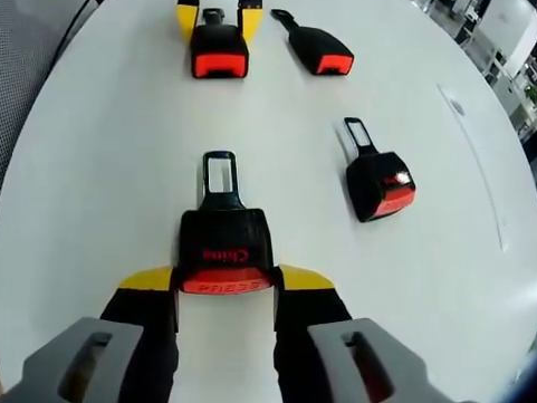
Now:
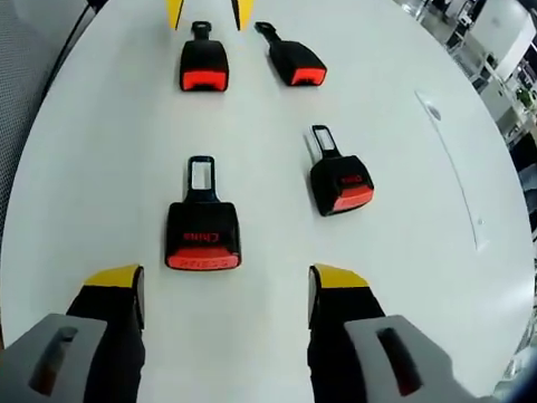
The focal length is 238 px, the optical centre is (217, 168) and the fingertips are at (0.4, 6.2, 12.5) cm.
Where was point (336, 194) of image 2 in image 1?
[379, 197]
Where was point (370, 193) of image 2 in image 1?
[411, 195]
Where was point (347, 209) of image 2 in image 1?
[389, 213]
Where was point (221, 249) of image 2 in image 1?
[250, 268]
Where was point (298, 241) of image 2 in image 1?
[337, 252]
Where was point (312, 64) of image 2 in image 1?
[338, 51]
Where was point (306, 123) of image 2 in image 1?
[336, 115]
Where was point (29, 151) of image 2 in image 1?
[21, 146]
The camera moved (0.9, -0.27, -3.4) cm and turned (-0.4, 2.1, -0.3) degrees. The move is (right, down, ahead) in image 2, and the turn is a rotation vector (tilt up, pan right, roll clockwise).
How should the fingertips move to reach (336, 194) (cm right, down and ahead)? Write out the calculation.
In image 1: (379, 197)
Lens distortion: too large to triangulate
Depth ≈ 16.9 cm
Right of the camera ≈ 9.3 cm
Down from the camera ≈ 2.0 cm
Offset = (right, down, depth) - fingertips = (9.3, 2.0, 16.9) - (0.4, 6.2, 12.5) = (8.9, -4.2, 4.4) cm
Between the fingers? no
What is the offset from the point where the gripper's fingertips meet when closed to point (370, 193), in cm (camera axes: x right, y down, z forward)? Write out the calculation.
In image 1: (411, 195)
Lens distortion: too large to triangulate
Depth ≈ 17.2 cm
Right of the camera ≈ 13.0 cm
Down from the camera ≈ 2.1 cm
Offset = (right, down, depth) - fingertips = (13.0, 2.1, 17.2) - (0.4, 6.2, 12.5) = (12.6, -4.1, 4.7) cm
Between the fingers? no
